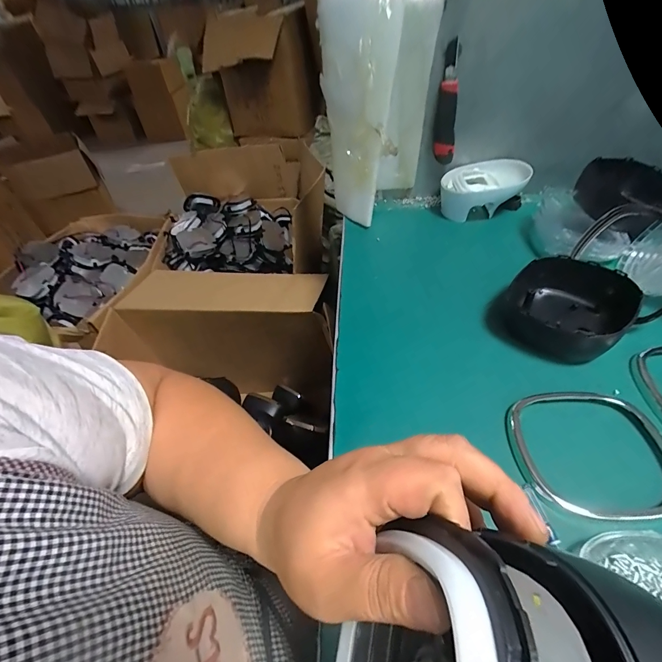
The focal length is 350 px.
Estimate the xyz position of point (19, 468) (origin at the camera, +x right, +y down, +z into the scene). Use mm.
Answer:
(-156, 69, 175)

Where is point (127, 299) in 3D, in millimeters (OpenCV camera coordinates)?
(-634, -98, 1091)

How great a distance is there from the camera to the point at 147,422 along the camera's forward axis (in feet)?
0.893

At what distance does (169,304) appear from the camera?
1.006m

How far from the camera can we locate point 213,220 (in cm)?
139.5

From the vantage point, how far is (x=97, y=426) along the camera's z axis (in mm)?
230

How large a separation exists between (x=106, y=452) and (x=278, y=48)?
2.057 metres

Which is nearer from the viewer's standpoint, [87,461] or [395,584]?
[395,584]

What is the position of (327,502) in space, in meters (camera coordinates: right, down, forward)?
(-0.002, 0.081, 0.165)

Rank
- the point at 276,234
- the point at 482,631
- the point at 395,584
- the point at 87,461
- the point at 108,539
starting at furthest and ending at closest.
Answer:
the point at 276,234 → the point at 87,461 → the point at 108,539 → the point at 395,584 → the point at 482,631

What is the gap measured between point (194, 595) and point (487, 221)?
758mm

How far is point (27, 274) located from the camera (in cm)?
125.7

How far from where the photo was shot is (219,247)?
51.79 inches

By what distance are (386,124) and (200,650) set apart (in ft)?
2.324

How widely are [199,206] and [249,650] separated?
1495 mm

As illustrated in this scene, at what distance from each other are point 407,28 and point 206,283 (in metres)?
0.787

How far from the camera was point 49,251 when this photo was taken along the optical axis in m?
1.365

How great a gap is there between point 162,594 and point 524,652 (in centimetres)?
19.6

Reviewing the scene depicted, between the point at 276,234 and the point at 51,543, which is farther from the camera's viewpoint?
the point at 276,234

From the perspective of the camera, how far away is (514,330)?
47.1 centimetres

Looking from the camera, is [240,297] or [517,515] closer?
[517,515]

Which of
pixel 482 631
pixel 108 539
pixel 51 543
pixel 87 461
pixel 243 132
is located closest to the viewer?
pixel 482 631

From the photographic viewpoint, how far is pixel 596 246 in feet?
1.851
